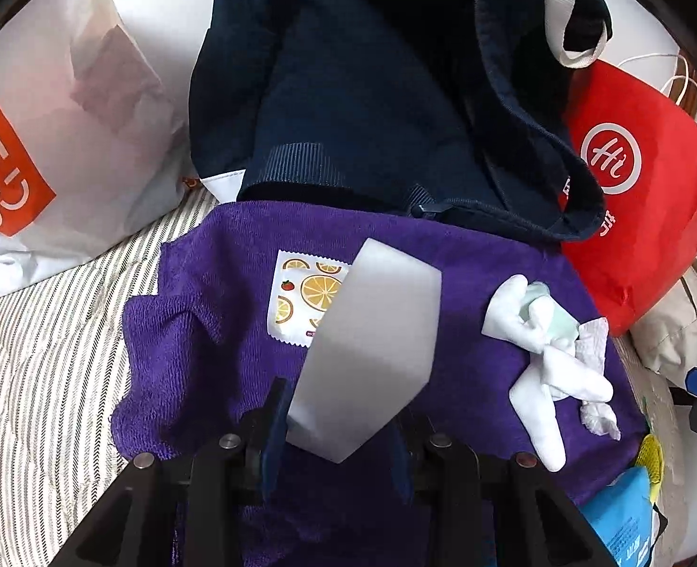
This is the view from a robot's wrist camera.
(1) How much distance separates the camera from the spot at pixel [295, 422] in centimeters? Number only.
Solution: 9.7
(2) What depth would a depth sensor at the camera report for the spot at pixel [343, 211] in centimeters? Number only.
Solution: 18.6
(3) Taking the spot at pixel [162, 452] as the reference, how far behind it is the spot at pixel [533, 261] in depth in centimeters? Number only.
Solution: 15.7
